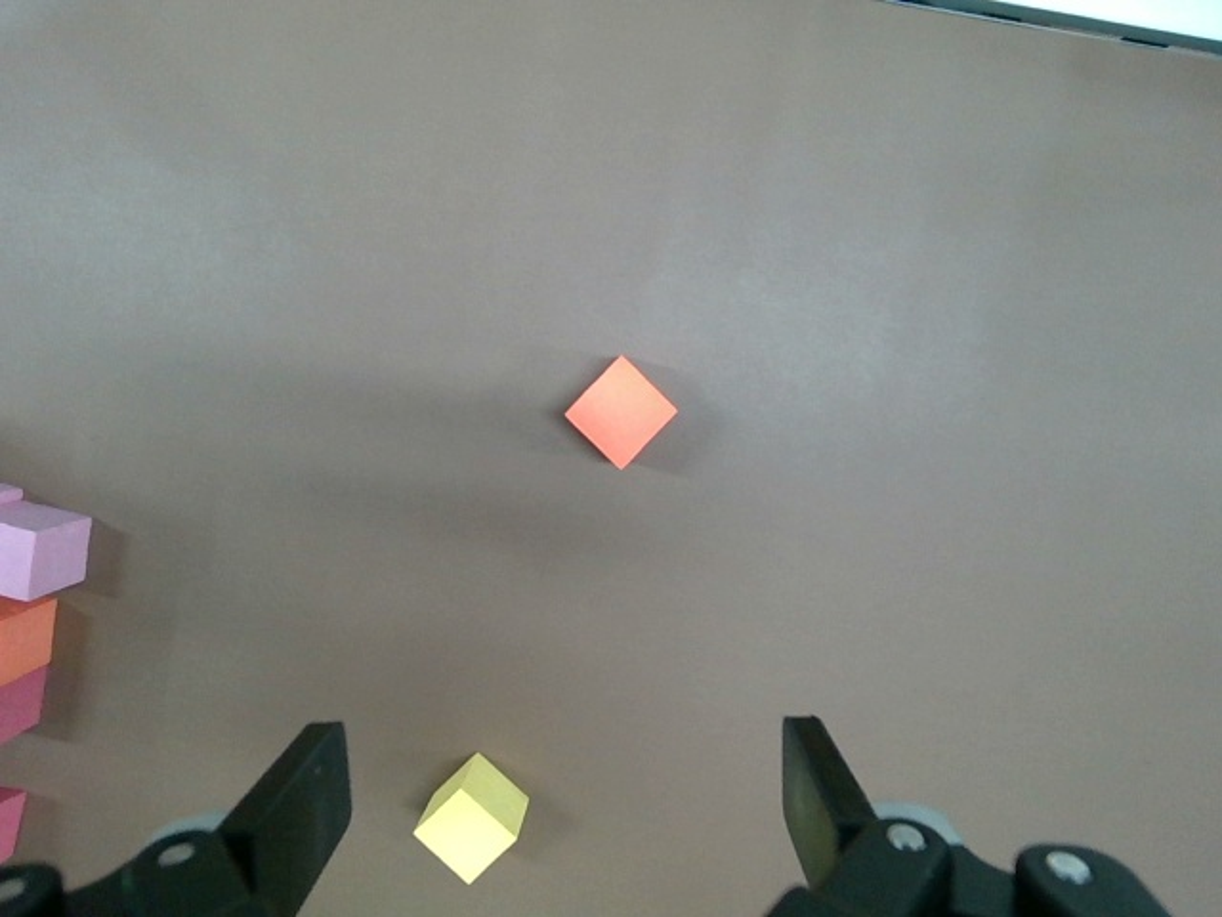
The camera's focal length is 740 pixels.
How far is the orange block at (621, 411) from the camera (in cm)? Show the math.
Actual size ~ 6.0 cm
Opposite edges: (593, 441), (650, 382)
Size in the image = sqrt((650 - 593)**2 + (441 - 382)**2) = 82 px
Distance = focal length * actual size / size in the image = 740 * 6.0 / 82 = 54.1 cm
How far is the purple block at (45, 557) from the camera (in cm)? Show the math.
Actual size ~ 7.5 cm
Opposite edges: (45, 507), (45, 595)
Size in the image = 595 - 507 = 88 px
Distance = focal length * actual size / size in the image = 740 * 7.5 / 88 = 63.1 cm
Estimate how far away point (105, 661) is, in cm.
66.0
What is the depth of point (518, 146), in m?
0.583
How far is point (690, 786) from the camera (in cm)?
64.7
